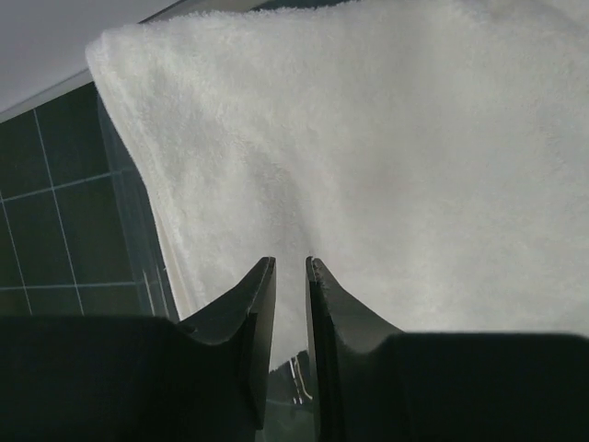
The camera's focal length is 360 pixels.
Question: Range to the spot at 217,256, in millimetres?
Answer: 210

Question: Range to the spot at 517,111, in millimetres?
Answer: 166

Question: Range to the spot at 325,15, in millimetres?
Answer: 173

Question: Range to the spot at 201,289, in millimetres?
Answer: 213

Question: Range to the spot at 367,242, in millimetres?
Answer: 206

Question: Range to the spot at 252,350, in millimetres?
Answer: 80

